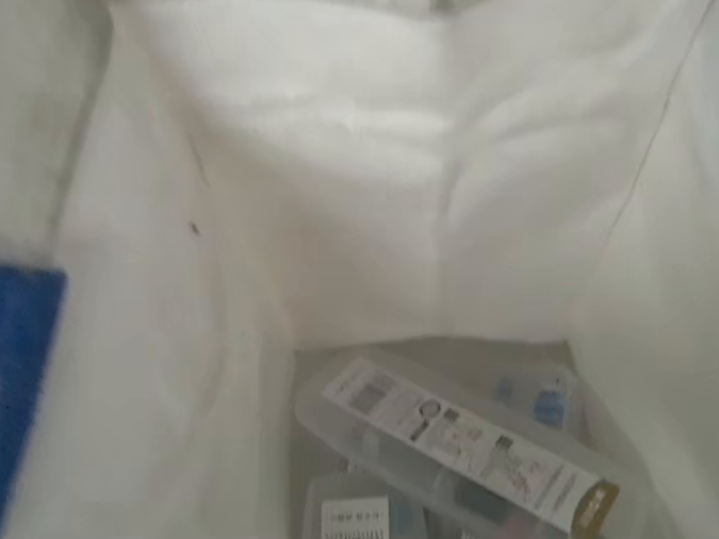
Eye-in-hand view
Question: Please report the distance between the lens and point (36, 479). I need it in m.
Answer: 0.110 m.

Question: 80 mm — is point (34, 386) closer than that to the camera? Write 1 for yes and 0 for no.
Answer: 0

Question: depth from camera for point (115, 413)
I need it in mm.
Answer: 124 mm.

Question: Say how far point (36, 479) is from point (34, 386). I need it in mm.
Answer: 13 mm.

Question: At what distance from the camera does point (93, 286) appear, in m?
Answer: 0.121 m.

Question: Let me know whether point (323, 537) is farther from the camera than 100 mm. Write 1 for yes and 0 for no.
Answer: 1

